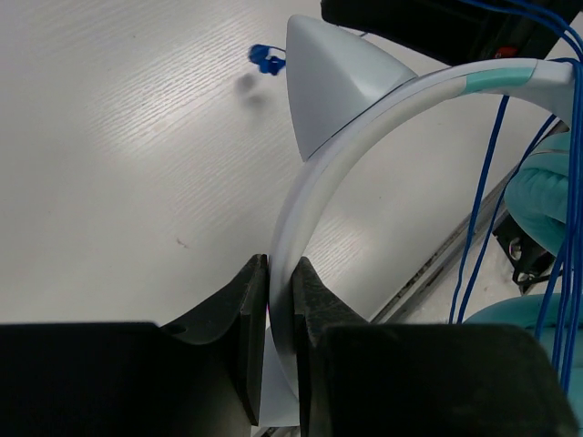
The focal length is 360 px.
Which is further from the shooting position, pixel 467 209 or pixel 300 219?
pixel 467 209

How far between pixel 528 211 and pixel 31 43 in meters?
0.358

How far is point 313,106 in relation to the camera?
0.127 m

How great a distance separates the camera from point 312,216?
0.399 ft

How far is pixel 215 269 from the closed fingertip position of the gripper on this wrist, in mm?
189

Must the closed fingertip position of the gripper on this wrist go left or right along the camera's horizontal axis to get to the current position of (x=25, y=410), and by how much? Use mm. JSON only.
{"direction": "left", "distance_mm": 17}

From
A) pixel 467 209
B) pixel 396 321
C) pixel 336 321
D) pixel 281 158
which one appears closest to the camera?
pixel 336 321

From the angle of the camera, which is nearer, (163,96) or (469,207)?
(163,96)

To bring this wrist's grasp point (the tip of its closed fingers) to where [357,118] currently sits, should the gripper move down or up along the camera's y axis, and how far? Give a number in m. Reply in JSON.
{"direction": "up", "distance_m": 0.051}

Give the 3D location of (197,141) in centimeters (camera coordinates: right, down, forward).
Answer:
(-8.7, -7.4, 32.1)

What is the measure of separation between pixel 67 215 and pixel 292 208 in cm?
24.4

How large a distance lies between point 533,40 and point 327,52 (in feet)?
0.313

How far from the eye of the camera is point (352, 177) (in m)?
0.378

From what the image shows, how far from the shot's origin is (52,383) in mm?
31

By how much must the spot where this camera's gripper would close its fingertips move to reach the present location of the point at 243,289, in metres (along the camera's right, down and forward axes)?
(-0.009, 0.003, -0.045)

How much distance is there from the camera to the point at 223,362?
2.36 inches

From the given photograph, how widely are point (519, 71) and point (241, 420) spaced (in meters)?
0.132

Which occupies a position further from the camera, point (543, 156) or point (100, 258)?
point (100, 258)

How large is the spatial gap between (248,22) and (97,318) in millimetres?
299

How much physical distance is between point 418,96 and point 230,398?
102 millimetres

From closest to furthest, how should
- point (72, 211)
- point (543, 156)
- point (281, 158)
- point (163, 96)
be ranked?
point (543, 156)
point (72, 211)
point (163, 96)
point (281, 158)

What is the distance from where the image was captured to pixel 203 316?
84 millimetres

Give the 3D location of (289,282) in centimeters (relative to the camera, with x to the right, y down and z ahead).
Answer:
(-0.2, 2.0, 12.3)

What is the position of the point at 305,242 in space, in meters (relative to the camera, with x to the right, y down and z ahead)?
(0.004, 0.007, 0.124)

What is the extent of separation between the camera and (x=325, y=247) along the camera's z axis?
0.366 meters

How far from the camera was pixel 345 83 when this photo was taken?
0.119 m

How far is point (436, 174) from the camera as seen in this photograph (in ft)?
1.374
